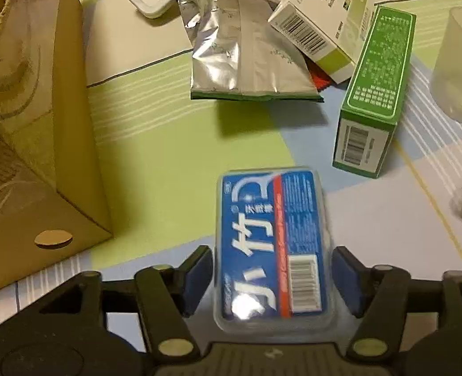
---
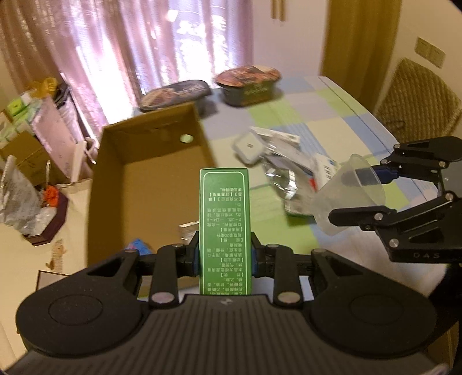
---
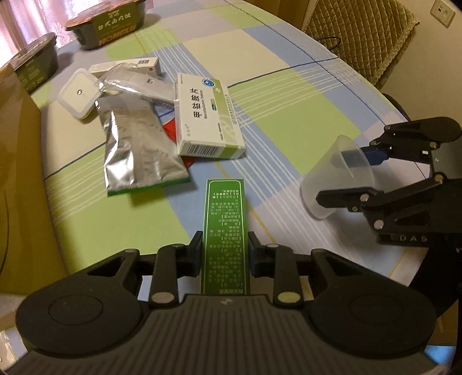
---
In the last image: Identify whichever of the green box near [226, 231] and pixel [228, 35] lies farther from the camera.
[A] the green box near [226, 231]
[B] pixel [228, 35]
B
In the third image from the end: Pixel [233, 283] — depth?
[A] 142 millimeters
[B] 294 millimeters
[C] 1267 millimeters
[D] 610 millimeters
A
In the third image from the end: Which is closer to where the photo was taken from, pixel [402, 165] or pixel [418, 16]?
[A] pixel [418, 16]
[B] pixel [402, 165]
B
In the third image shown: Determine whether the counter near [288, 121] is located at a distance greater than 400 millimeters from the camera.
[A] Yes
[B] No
B
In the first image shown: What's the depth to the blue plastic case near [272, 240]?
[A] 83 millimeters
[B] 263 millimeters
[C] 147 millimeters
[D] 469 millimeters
C
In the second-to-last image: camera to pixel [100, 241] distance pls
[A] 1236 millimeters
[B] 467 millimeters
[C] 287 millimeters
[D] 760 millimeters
C
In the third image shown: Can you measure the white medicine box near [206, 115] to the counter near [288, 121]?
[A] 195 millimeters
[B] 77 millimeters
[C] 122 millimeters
C
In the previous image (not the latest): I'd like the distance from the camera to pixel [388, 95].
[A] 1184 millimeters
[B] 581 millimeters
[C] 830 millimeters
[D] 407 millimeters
C
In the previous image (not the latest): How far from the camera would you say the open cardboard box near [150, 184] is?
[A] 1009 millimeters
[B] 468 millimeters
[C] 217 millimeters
B
